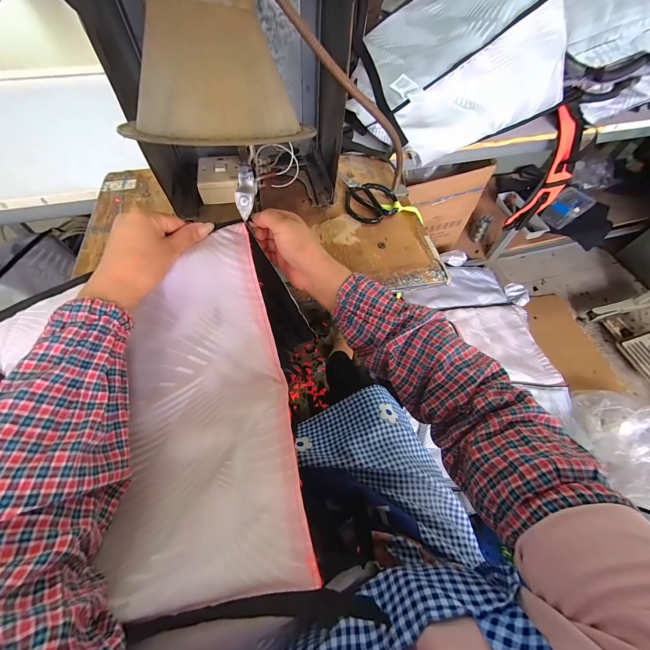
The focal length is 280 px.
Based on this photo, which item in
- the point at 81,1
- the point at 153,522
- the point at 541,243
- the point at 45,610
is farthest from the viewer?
the point at 541,243

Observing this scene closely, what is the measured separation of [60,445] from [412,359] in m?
0.303

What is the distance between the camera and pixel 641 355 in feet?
4.060

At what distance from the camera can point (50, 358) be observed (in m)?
0.219

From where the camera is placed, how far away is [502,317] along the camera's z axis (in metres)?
1.093

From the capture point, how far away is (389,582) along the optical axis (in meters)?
0.242

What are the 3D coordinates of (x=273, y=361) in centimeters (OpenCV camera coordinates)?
(-5.6, 4.0, 30.2)

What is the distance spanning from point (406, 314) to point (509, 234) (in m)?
1.249

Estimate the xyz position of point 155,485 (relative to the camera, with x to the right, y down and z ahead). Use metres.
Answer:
(-0.158, 0.150, 0.257)

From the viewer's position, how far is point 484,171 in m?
0.981

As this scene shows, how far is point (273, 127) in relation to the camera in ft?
0.970

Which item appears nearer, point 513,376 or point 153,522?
point 153,522

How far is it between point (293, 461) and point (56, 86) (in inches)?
64.50

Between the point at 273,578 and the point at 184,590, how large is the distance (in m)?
0.068

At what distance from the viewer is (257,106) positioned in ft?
0.914

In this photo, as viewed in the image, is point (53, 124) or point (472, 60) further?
point (53, 124)

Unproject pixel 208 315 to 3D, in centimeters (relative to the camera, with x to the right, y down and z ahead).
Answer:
(-13.1, -1.1, 30.9)

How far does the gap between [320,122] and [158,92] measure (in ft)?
1.214

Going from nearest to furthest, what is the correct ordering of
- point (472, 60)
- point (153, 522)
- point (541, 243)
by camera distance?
point (153, 522) < point (472, 60) < point (541, 243)

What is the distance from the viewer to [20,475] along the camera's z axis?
0.589 ft

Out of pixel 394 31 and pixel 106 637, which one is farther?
pixel 394 31

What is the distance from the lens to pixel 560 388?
36.52 inches

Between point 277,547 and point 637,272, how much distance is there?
2202mm
